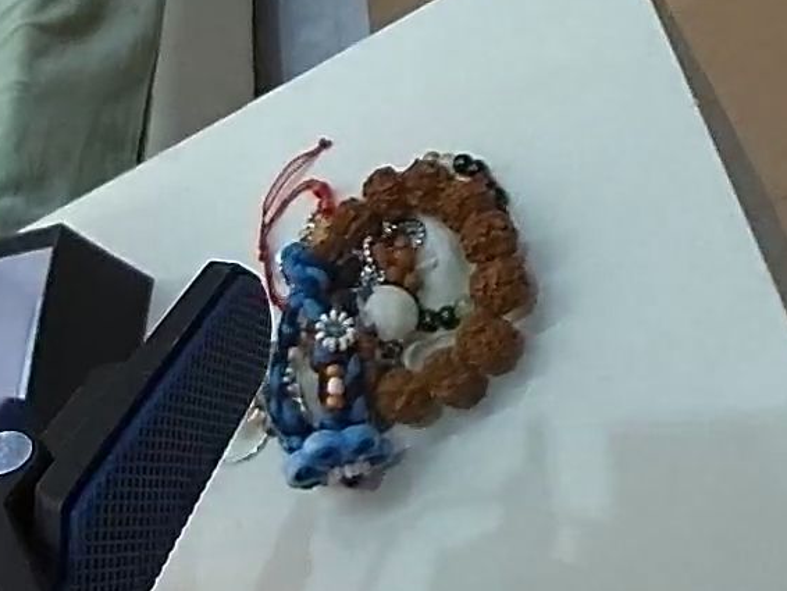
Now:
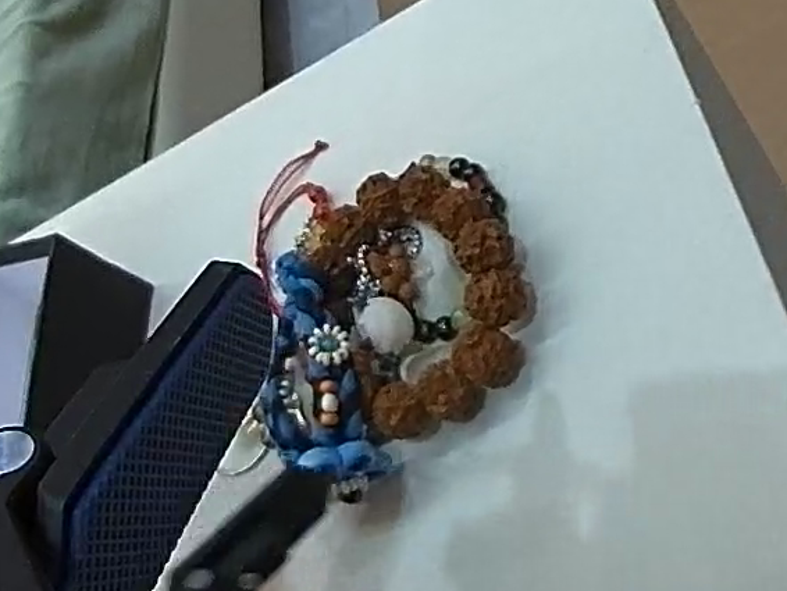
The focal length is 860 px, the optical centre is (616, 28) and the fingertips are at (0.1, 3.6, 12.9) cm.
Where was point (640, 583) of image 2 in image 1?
[640, 569]
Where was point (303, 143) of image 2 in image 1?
[307, 142]
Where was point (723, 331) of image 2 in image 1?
[726, 332]
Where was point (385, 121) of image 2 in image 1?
[386, 124]
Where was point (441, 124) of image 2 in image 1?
[443, 125]
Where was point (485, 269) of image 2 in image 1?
[490, 257]
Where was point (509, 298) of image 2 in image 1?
[513, 287]
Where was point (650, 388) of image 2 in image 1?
[652, 385]
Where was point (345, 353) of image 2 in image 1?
[351, 339]
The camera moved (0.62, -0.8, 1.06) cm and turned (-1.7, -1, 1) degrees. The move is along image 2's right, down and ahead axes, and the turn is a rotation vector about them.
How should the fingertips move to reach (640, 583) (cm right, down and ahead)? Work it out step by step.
Same point in image 1: (640, 569)
Lens distortion: too large to triangulate
Estimated depth ~ 20.0 cm
Right of the camera ~ 0.7 cm
Down from the camera ~ 15.2 cm
From the fingertips = (right, down, depth) - fingertips = (0.7, 15.2, 20.0) - (0.1, 3.6, 12.9) = (0.6, 11.6, 7.1) cm
Between the fingers? no
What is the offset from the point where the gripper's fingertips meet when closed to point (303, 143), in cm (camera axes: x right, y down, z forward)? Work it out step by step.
Same point in image 1: (307, 142)
Lens distortion: large, but it has little effect on this depth
Corrected for the turn = (307, 142) rotated by (1.7, 1, -1) degrees = (327, 121)
Parallax in x = 327 - 303 = 24 px
Pixels from centre = 327 - 616 = -289 px
Depth = (focal length * move right - pixels from centre * move ahead) / parallax = (860 * 0.62 - (-289) * 1.06) / 24 = (533.2 - (-306.34)) / 24 = 839.54 / 24 = 35.0 cm
Right of the camera ~ -13.4 cm
Down from the camera ~ 4.9 cm
From the fingertips = (right, down, depth) - fingertips = (-13.4, 4.9, 35.0) - (0.1, 3.6, 12.9) = (-13.5, 1.3, 22.1) cm
Between the fingers? no
